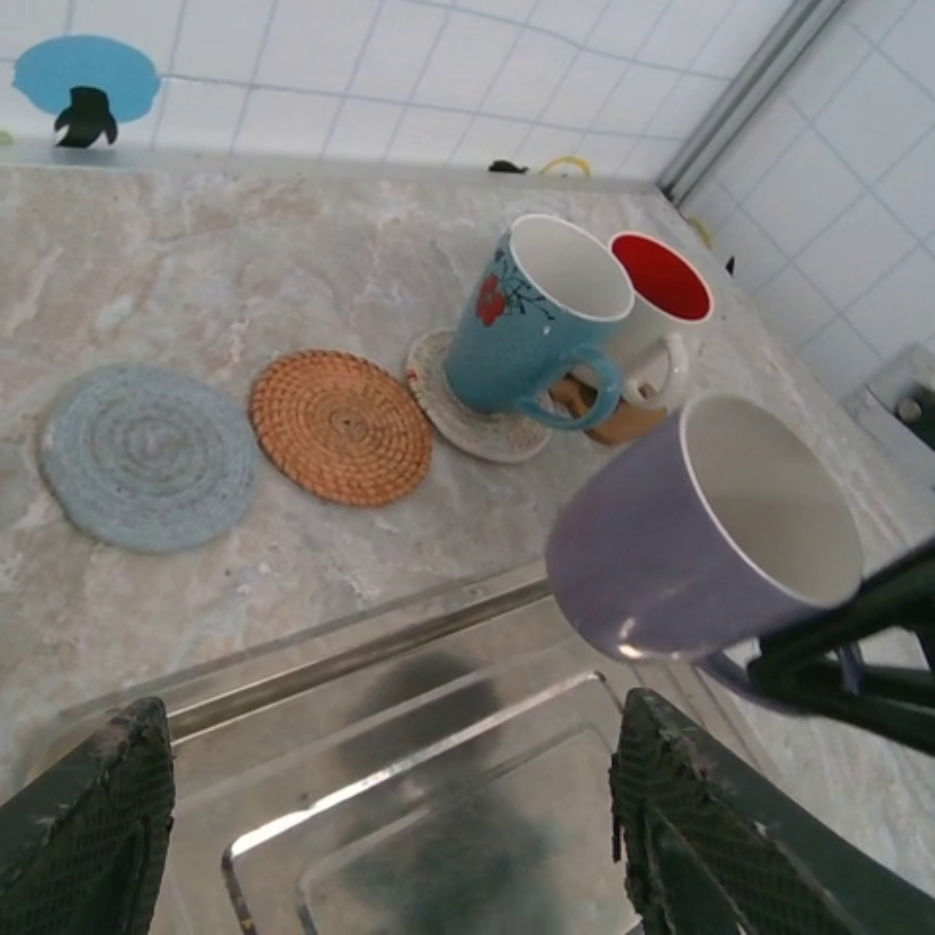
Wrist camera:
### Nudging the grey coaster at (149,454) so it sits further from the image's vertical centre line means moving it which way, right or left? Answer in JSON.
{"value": "left"}

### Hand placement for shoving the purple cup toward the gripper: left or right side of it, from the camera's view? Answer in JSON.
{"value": "right"}

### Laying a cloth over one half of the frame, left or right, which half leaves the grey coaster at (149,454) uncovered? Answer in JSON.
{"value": "right"}

